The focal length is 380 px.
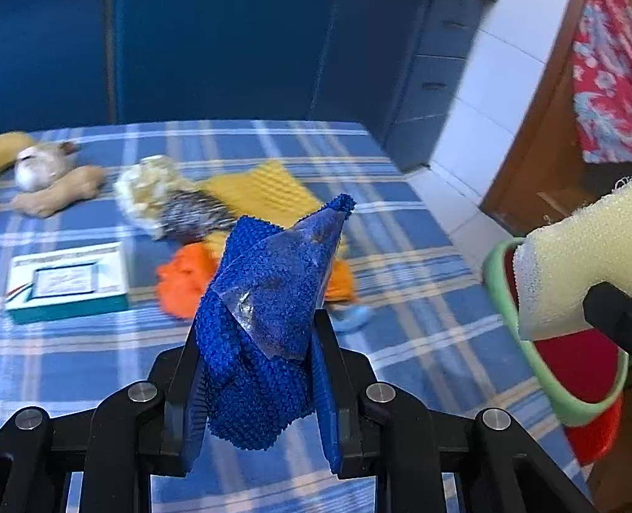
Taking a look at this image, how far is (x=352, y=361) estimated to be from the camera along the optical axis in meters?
0.099

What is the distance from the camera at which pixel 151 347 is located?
22.8 centimetres

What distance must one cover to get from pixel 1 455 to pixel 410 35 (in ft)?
3.775

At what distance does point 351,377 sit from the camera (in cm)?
9.3

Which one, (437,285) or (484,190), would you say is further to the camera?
(484,190)

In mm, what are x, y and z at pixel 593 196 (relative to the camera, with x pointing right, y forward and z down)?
(1003, 1097, -178)

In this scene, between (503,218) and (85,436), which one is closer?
(85,436)

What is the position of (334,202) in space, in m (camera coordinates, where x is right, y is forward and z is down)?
(0.007, 0.136, -0.019)

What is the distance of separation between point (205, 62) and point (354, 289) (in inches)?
21.05

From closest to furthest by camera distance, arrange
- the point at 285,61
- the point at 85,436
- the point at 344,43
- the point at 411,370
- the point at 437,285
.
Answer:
the point at 85,436 → the point at 411,370 → the point at 437,285 → the point at 285,61 → the point at 344,43

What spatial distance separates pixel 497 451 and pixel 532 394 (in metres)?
0.260

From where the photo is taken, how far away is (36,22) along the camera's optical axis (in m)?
0.357

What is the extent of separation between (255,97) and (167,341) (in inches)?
25.34

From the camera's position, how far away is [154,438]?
70mm

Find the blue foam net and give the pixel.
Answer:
(272, 324)

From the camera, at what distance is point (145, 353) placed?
0.224 metres

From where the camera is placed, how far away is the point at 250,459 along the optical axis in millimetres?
197

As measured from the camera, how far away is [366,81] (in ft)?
3.108
